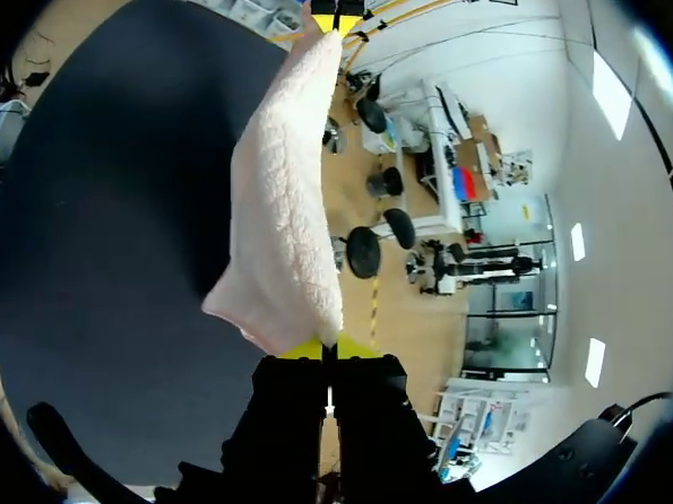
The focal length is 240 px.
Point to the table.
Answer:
(111, 210)

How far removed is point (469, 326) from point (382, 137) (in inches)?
135.64

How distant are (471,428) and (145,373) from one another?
357.6cm

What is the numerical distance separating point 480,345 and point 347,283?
3.19 meters

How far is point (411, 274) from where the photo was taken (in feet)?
7.42

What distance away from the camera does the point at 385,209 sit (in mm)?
2010

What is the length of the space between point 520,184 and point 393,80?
2.68 meters

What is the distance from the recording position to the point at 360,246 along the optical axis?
125.5cm

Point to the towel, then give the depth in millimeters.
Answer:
(282, 210), 124 millimeters

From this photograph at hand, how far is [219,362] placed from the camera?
14.54 inches

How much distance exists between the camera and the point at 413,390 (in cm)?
220.0

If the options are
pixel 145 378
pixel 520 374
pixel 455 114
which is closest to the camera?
pixel 145 378

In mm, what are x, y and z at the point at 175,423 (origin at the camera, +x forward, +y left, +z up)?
(275, 293, -315)

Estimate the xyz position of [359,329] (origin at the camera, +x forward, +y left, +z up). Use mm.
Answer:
(1677, -167, -566)

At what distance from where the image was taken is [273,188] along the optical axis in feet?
0.41

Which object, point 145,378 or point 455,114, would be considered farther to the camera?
point 455,114

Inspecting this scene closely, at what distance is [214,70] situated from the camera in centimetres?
37.3

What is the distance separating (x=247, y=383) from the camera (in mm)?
401

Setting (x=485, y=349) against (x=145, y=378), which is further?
(x=485, y=349)
